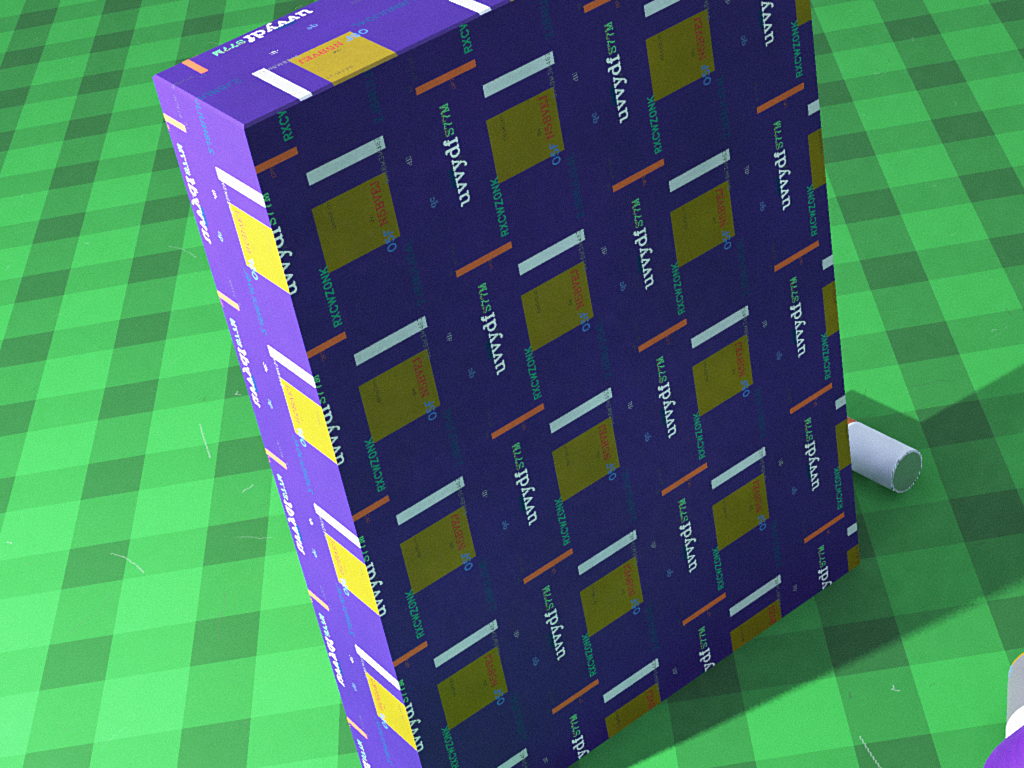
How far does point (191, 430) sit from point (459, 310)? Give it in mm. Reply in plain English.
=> Looks like 347 mm.
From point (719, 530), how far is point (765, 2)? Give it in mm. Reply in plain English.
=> 186 mm or so.
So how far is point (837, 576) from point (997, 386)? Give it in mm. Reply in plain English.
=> I'd say 134 mm.
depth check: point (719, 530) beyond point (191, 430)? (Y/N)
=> N
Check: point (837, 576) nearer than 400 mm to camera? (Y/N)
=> N
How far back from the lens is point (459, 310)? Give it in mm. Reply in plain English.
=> Close to 568 mm.
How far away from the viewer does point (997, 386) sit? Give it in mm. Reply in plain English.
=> Roughly 812 mm from the viewpoint.
